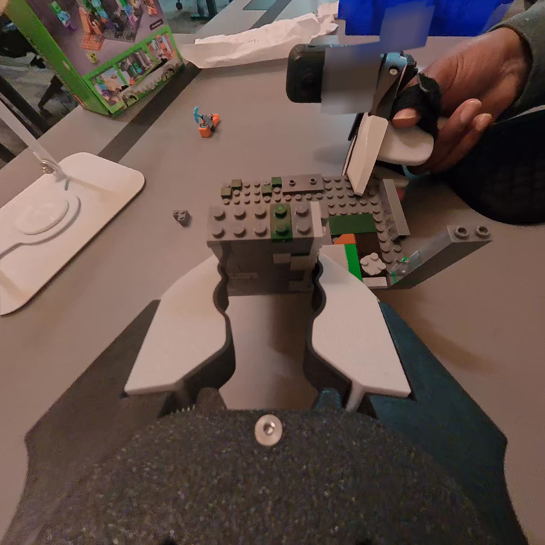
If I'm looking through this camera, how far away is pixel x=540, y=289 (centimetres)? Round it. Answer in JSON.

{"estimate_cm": 19}

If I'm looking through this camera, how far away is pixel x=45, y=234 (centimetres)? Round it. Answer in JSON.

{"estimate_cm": 27}

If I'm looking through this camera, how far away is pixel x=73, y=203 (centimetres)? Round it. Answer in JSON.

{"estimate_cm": 29}

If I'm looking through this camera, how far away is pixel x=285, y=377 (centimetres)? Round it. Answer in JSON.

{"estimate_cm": 19}

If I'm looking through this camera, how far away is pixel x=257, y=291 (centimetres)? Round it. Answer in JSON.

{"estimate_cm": 14}

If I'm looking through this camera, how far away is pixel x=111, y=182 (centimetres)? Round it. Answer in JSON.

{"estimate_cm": 31}

